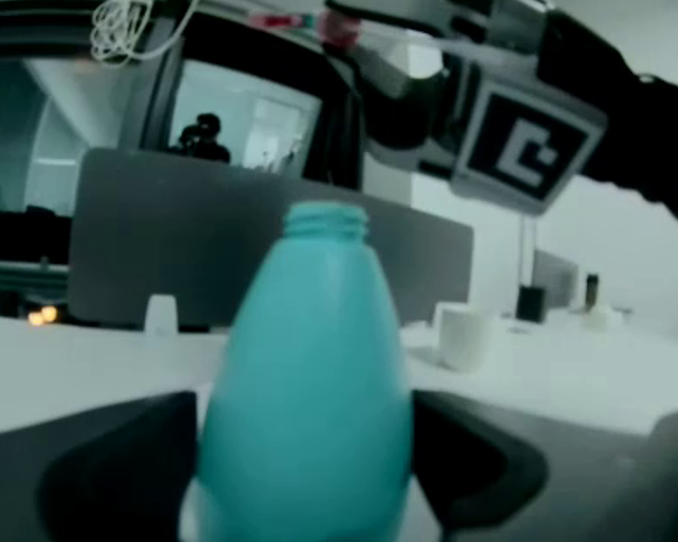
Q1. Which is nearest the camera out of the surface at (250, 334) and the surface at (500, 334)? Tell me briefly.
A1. The surface at (250, 334), it seems.

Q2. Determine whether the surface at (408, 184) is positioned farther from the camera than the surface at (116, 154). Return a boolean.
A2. True

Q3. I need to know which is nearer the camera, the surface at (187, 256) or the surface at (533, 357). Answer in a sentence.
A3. The surface at (187, 256) is closer.

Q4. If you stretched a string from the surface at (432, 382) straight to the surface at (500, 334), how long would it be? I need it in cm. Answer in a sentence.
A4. The distance is about 40.0 cm.

